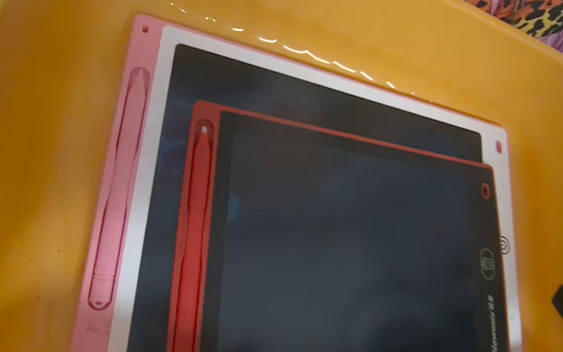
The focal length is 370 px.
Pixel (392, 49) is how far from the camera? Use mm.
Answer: approximately 254mm
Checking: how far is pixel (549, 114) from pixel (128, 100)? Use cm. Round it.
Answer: approximately 29cm
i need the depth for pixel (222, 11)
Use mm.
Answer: approximately 236mm
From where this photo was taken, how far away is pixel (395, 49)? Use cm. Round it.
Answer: approximately 25cm
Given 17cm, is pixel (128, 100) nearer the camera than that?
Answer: no
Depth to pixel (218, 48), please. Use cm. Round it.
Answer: approximately 24cm
